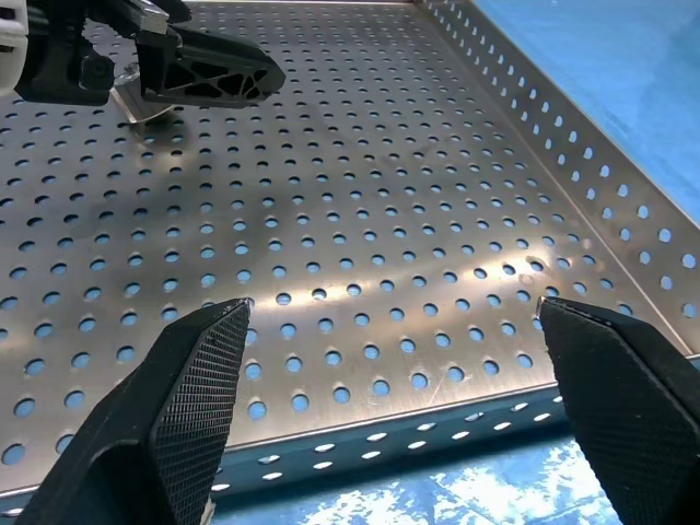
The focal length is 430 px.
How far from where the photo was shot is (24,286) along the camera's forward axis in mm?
174

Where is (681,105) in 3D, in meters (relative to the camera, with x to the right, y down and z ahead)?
(0.274, -0.127, 0.346)

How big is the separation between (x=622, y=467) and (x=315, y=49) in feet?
1.059

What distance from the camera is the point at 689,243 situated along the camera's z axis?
0.184m

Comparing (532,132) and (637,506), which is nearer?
(637,506)

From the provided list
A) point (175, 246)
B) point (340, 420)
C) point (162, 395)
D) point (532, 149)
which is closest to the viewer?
point (162, 395)

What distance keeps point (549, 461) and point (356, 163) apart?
166mm

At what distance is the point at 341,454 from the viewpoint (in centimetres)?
13.6

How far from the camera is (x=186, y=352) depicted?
2.80 inches

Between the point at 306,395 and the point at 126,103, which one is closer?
the point at 306,395

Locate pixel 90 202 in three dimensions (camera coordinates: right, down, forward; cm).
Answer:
(-12.2, -2.8, 20.6)

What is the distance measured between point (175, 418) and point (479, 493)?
0.124 m

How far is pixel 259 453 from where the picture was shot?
121mm

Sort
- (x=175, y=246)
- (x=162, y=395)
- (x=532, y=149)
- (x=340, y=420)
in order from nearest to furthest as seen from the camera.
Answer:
(x=162, y=395) < (x=340, y=420) < (x=175, y=246) < (x=532, y=149)

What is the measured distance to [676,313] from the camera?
0.617 feet

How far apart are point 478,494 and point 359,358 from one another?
62 mm

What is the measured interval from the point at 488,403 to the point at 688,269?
0.123 m

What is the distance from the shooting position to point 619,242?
213mm

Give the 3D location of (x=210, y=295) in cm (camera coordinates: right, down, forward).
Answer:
(-5.4, 1.4, 17.6)

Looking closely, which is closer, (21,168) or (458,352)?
(458,352)

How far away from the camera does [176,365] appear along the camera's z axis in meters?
0.068

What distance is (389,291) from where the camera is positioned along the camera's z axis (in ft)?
0.606

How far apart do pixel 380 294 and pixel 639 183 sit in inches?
5.39
